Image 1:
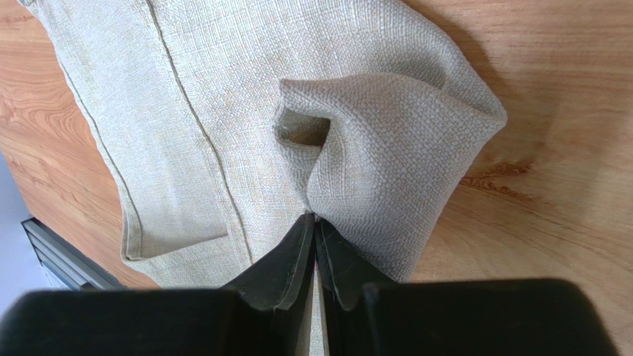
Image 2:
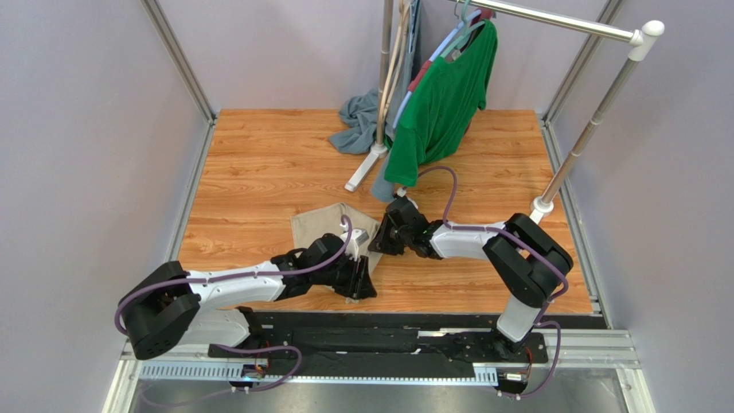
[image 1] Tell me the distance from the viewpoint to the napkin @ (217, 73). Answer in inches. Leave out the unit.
6.3
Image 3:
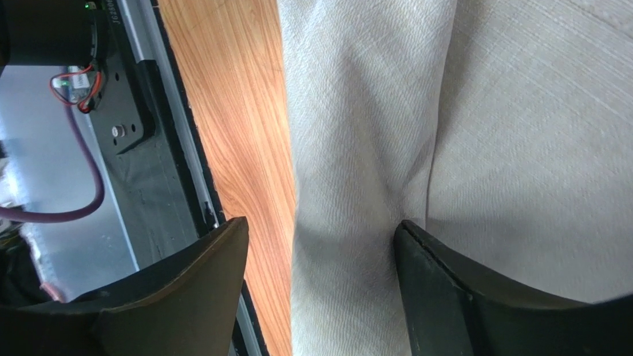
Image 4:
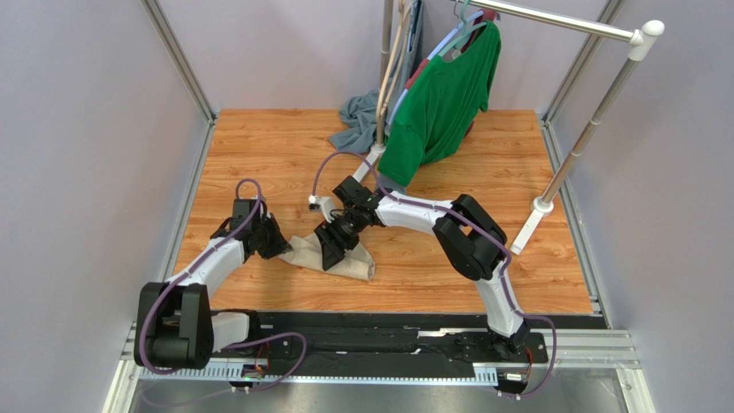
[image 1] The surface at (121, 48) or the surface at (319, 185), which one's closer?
surface at (319, 185)
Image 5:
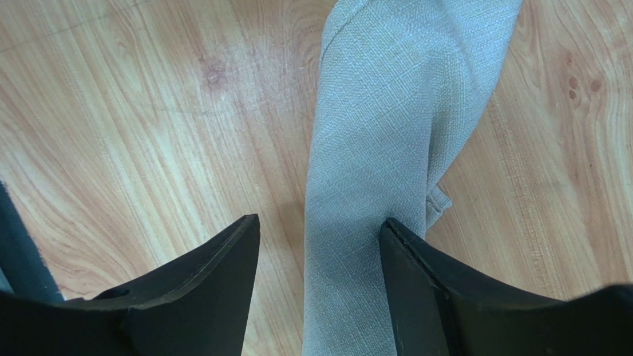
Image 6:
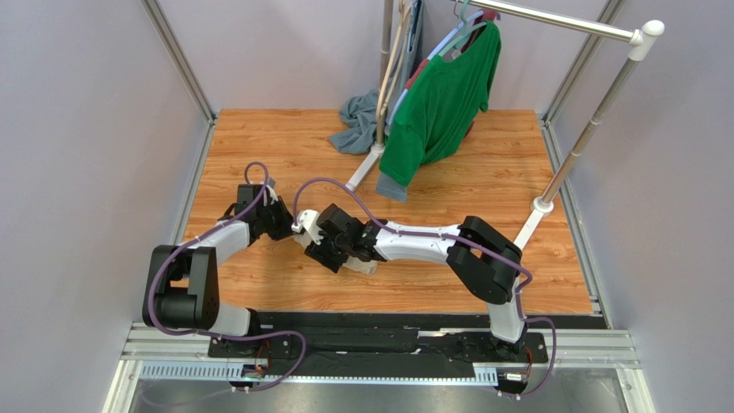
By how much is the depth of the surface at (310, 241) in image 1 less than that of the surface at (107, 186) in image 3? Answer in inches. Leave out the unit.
9.4
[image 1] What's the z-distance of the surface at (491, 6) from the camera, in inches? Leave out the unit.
3.6
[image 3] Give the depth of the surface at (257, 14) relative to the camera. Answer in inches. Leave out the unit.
7.5
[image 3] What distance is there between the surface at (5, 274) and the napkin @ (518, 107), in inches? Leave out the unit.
44.2
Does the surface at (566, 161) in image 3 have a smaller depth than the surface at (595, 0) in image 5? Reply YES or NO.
YES
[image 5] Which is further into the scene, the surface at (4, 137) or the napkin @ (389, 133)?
surface at (4, 137)
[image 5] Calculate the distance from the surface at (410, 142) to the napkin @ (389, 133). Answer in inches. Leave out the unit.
0.4
